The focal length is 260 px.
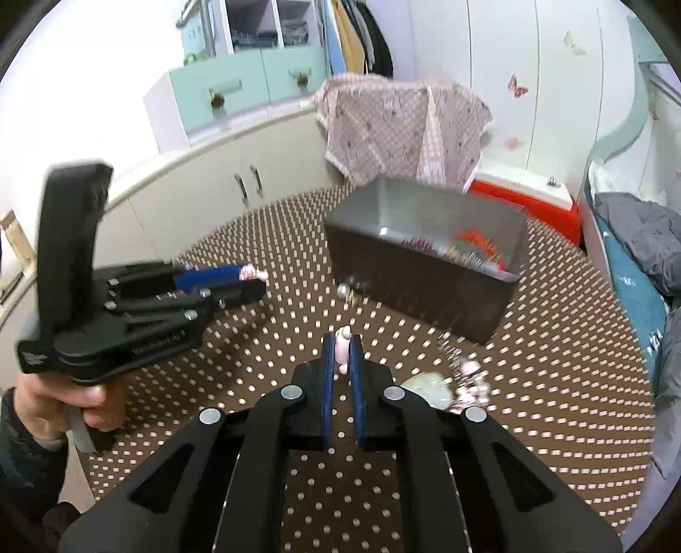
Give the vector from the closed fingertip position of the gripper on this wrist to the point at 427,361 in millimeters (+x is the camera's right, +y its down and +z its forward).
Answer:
(60, 21, 39)

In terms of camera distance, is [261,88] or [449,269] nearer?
[449,269]

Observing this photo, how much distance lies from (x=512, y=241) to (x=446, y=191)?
7.2 centimetres

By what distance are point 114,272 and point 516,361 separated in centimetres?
30.6

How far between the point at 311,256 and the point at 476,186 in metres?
1.217

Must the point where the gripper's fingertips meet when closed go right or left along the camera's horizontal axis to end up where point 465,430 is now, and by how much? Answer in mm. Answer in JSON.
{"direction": "right", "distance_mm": 32}

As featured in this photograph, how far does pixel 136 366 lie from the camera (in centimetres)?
9.0

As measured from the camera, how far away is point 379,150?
94.4 cm

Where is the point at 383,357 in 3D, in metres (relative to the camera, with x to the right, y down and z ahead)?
(0.031, 0.056, 0.176)

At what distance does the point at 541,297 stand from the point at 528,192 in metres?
1.200

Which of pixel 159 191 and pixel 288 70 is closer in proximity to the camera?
pixel 159 191

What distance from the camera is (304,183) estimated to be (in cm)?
102.5

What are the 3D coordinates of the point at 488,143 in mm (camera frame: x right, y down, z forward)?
(876, -782, 1216)

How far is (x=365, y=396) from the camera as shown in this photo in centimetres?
7.6

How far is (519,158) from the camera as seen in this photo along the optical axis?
1.147 metres

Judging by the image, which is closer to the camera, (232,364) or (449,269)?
(449,269)

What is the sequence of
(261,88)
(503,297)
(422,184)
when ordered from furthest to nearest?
(261,88)
(422,184)
(503,297)

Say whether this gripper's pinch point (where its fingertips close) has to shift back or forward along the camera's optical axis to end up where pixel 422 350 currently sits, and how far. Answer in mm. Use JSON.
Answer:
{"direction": "forward", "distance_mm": 46}

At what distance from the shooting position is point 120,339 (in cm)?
8.5

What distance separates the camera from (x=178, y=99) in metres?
0.562

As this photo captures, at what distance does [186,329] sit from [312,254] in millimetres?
171

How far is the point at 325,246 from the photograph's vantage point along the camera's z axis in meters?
0.277

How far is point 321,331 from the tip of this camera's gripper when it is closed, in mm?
71

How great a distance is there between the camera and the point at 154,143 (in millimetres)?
832

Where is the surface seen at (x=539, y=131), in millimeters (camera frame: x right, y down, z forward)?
(1109, -809, 962)

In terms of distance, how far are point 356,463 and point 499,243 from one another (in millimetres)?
205

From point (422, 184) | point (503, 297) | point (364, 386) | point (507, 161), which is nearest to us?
point (364, 386)
